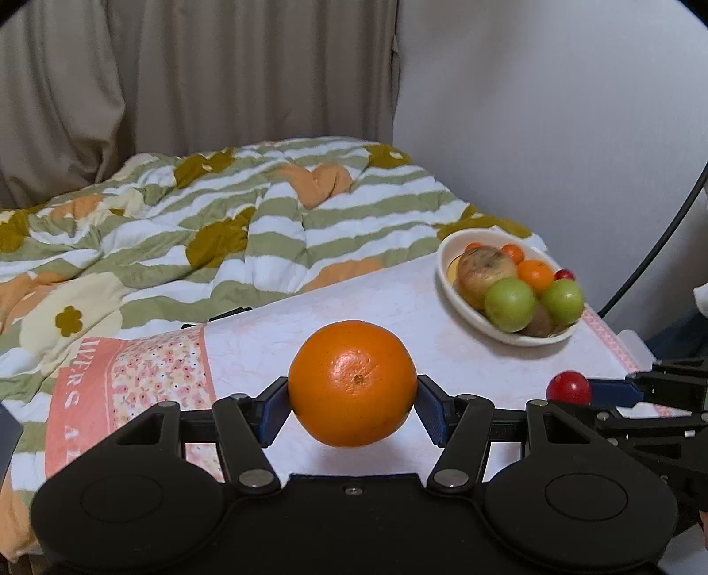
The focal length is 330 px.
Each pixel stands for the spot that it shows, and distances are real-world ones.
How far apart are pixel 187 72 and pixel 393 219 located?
0.97 meters

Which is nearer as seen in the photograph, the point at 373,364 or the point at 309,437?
the point at 373,364

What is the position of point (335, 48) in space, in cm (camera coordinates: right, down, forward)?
(-7.9, -107.6, 105.7)

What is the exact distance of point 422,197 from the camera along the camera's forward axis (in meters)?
0.89

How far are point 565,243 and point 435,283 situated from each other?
668 millimetres

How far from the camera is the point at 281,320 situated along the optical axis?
1.111 ft

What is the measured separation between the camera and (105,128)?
0.75 m

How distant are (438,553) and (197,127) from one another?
143.5 cm

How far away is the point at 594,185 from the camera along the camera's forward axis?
651 mm

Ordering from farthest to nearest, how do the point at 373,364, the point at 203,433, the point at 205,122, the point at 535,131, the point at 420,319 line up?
the point at 205,122 > the point at 535,131 > the point at 420,319 > the point at 373,364 > the point at 203,433

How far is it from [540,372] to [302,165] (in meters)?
0.96

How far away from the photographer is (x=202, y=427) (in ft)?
0.31

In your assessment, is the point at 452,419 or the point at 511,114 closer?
the point at 452,419

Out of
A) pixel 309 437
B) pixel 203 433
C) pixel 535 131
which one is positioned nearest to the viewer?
pixel 203 433

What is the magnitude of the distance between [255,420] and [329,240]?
2.234 ft

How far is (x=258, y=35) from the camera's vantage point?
2.850 feet

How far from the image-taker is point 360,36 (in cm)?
103.0

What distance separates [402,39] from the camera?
101.1cm

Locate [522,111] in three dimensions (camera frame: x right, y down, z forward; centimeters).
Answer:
(49.2, -57.5, 75.0)

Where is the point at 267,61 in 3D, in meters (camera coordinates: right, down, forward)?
(-0.332, -0.946, 0.977)

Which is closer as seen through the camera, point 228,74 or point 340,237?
point 340,237

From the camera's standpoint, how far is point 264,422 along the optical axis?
0.346ft

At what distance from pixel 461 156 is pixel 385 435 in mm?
1149
